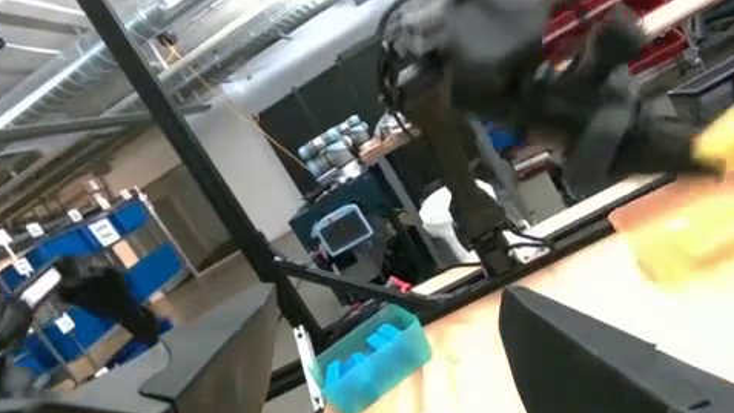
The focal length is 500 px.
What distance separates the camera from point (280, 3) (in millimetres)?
4724

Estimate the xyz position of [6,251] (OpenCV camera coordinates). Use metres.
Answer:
(-2.367, 0.292, 3.131)

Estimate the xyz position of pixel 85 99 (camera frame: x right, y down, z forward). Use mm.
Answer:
(-2603, -991, 4465)

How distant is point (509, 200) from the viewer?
312.0 cm

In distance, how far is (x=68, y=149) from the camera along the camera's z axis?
4776 millimetres

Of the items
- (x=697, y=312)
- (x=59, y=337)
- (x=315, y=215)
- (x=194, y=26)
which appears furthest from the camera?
(x=194, y=26)

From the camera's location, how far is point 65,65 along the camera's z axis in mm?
3944

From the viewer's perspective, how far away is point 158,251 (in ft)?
14.476

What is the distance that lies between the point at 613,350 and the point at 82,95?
5154 mm

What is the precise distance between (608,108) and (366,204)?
2573mm

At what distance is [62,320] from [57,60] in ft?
7.012

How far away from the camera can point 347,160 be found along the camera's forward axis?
2943mm

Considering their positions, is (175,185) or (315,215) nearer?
(315,215)

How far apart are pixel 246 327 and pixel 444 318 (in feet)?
2.710

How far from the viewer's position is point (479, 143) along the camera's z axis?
312.0 centimetres

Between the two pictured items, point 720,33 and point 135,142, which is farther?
point 135,142

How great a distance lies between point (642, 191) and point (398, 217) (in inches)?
92.61

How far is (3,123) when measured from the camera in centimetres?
398.1

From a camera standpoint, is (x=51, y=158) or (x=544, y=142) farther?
(x=51, y=158)

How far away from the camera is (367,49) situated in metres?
4.741

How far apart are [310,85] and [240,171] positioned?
115.3 cm

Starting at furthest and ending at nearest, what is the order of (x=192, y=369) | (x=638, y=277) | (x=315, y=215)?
(x=315, y=215) → (x=638, y=277) → (x=192, y=369)

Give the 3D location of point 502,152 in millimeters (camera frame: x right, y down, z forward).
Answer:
(1000, -396, 3721)
